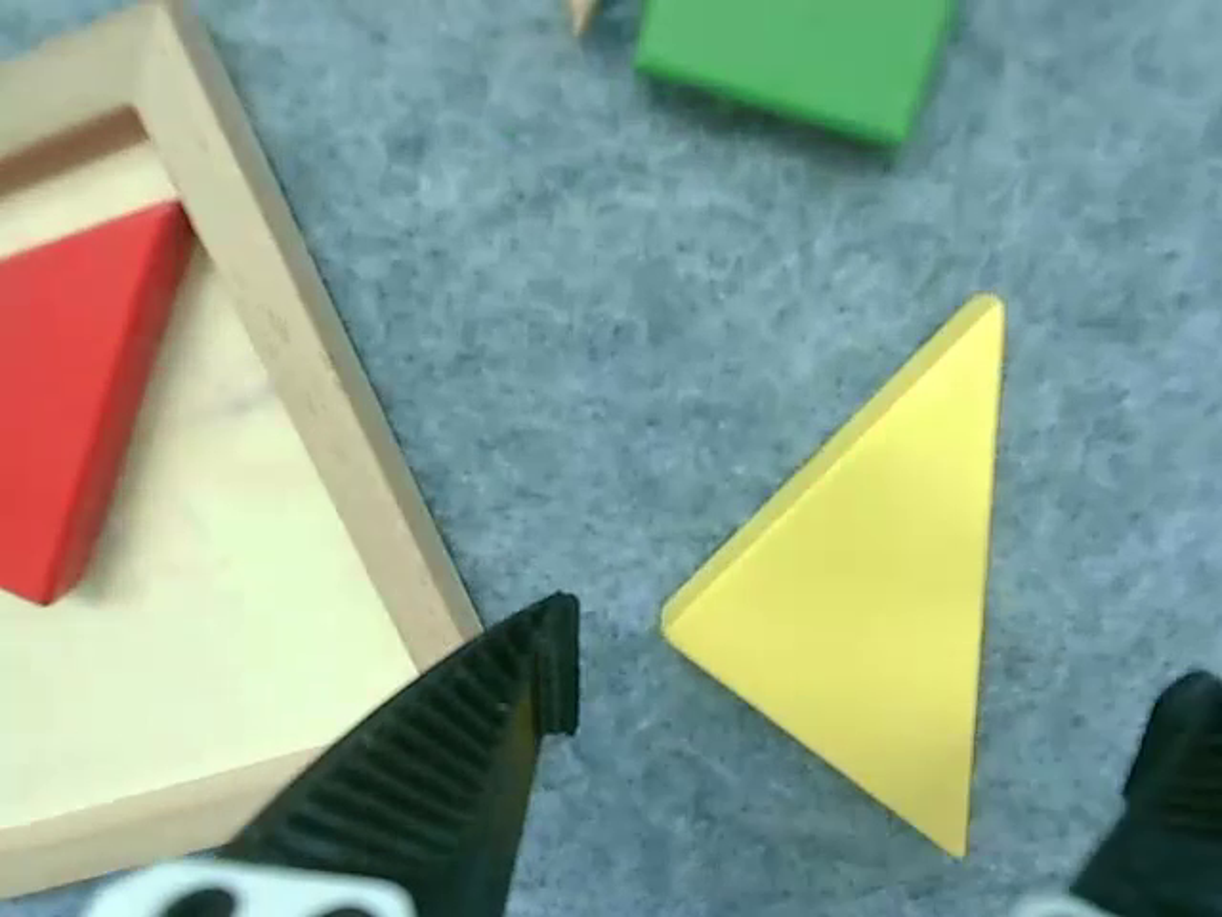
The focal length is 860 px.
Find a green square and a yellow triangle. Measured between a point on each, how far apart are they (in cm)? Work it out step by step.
Green square: at (842, 65), depth ≈ 10.2 cm
Yellow triangle: at (837, 612), depth ≈ 12.8 cm
Gap in the image plane ≈ 6.9 cm
Depth gap = 12.8 − 10.2 = 2.6 cm
Total distance = √(gap in the image plane² + depth gap²) = √(6.9² + 2.6²) = 7.4 cm
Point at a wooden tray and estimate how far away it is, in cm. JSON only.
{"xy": [270, 587], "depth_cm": 13.9}
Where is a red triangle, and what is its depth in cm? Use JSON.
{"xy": [86, 297], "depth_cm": 11.4}
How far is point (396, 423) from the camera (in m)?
0.131
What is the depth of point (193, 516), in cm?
13.5
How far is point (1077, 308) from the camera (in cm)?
12.1
